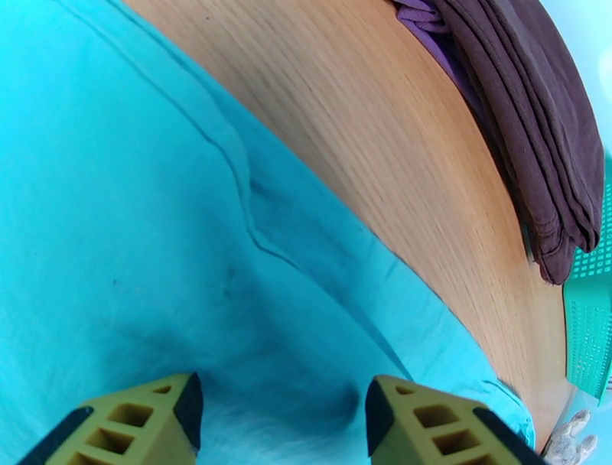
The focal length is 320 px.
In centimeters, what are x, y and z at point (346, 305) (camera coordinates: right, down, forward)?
(2.3, 2.7, 12.0)

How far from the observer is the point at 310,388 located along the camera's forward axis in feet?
0.365

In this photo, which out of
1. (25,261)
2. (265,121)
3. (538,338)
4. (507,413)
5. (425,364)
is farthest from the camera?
(538,338)

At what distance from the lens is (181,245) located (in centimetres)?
9.5

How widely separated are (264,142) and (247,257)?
40 millimetres

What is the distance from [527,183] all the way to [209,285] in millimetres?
190

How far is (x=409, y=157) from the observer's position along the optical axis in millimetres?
142

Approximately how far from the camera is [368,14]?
138 mm

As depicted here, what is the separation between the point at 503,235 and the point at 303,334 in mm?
167

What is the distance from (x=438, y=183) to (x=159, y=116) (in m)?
0.134

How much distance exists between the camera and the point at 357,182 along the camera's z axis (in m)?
0.127

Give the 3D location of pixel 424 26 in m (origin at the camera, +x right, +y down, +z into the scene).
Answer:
(0.080, -0.121, 0.143)

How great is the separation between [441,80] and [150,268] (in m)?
0.183

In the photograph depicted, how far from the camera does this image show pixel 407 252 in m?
0.138

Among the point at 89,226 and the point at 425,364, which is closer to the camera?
the point at 89,226

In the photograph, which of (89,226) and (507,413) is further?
(507,413)

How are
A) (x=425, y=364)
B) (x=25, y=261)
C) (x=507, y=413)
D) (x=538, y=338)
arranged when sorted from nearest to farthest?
(x=25, y=261)
(x=425, y=364)
(x=507, y=413)
(x=538, y=338)

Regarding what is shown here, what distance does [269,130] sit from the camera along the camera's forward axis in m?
0.111

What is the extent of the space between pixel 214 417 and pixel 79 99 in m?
0.117

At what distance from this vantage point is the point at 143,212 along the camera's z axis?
0.296ft

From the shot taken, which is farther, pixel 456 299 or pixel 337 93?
pixel 456 299

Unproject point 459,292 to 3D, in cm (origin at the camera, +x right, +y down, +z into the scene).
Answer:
(9.6, 3.2, 15.7)

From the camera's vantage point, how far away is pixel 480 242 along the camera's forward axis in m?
0.168
